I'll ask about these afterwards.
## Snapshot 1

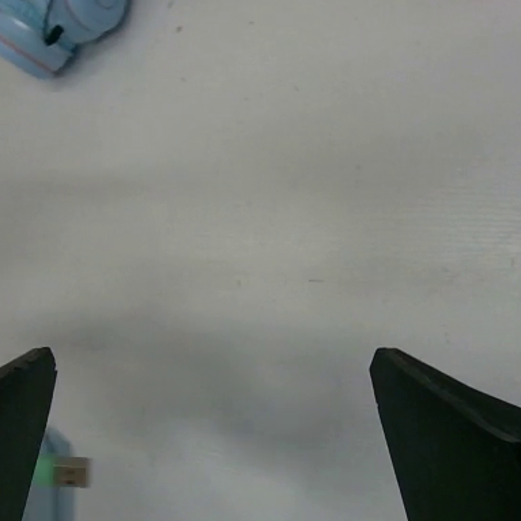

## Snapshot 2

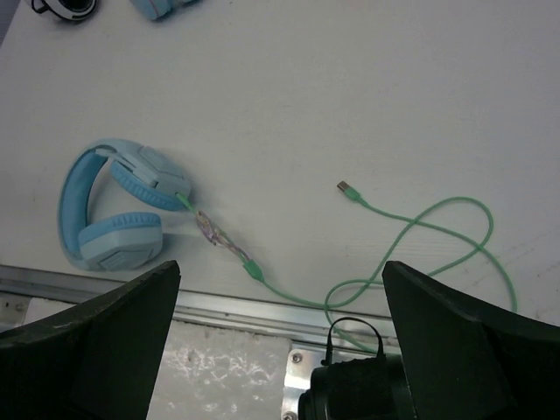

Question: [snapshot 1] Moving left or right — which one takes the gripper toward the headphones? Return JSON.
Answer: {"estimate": "left"}

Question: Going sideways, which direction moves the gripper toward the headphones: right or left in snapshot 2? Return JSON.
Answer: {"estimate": "left"}

